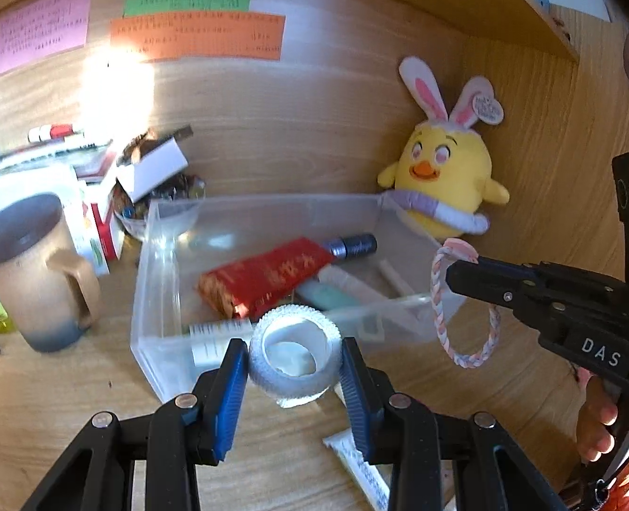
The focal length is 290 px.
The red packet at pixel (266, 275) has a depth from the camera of 10.0 inches.
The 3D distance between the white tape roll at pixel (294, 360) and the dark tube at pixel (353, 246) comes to 8.7 inches.
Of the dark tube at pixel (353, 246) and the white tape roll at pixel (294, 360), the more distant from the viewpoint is the dark tube.
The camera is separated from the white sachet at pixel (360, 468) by 5.7 inches.
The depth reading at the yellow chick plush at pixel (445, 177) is 13.6 inches.
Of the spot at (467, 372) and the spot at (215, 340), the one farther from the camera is the spot at (467, 372).
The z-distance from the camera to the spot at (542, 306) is 3.9 inches.
